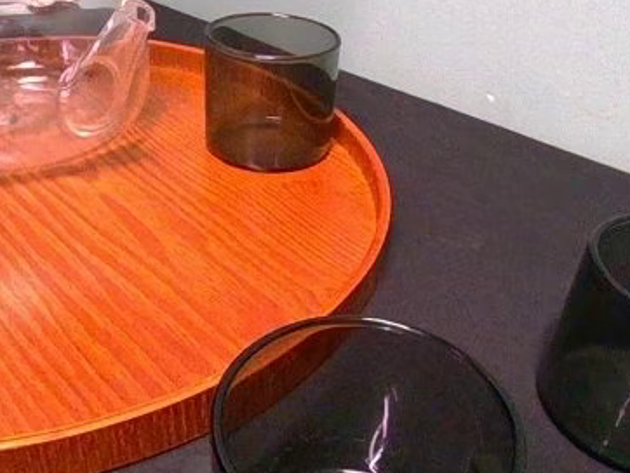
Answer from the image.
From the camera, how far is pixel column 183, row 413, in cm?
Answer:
19.7
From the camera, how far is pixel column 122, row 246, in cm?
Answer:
28.3
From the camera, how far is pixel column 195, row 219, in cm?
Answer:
30.5
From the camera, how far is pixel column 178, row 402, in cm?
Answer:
19.5
